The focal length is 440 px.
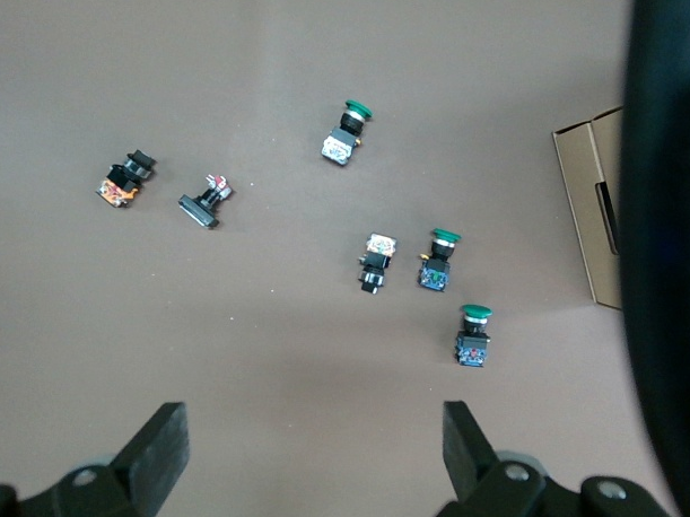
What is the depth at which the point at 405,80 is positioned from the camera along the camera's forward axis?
571 millimetres

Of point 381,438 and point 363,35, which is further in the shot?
point 381,438

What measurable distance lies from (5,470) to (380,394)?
53.3 cm

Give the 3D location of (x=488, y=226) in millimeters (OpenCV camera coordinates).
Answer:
(192, -43, 585)

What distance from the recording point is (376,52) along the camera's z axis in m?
0.57

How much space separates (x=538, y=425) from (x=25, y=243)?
2.442 feet

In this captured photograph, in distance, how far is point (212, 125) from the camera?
0.57 m

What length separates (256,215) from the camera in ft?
1.91

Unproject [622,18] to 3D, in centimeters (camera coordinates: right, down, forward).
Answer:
(36.4, -31.5, 56.7)

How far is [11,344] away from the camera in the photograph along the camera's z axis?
0.59m

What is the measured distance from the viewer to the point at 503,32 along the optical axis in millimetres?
568

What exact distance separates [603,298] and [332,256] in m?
0.36

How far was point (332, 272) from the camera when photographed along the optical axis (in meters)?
0.59

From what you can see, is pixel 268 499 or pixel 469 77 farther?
pixel 268 499

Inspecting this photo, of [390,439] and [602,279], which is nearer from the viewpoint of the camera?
[602,279]

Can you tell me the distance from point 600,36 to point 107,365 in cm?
79.3

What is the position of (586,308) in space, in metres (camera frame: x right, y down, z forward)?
(0.330, 0.069, 0.594)

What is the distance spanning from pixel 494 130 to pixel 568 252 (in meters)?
0.19

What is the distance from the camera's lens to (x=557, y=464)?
61.0 centimetres

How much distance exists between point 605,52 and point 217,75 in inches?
20.15

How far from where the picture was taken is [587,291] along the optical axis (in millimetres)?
593
